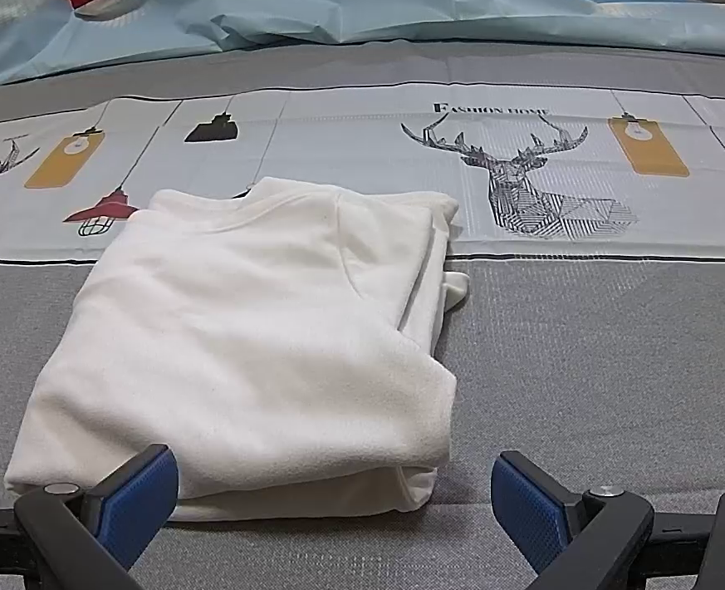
Point column 691, row 505 is how far from the camera?
[1] 29.3 cm
[2] 49.4 cm
[3] 10.3 cm
[4] 17.3 cm
Answer: 1
Depth to point column 208, row 260, please.
[1] 73.3 cm
[2] 40.8 cm
Answer: 2
Estimate the distance from the camera to point column 635, row 421.
[1] 50.8 cm
[2] 34.1 cm
[3] 22.9 cm
[4] 75.6 cm
Answer: 2
I need to know if point column 352, row 271 is closer than 30 cm to the camera.
[1] No
[2] Yes
Answer: 1
Say the depth of point column 684, row 232.
[1] 48.0 cm
[2] 24.5 cm
Answer: 1
Is point column 345, row 562 out past 40 cm from the camera?
[1] No
[2] Yes
Answer: 1
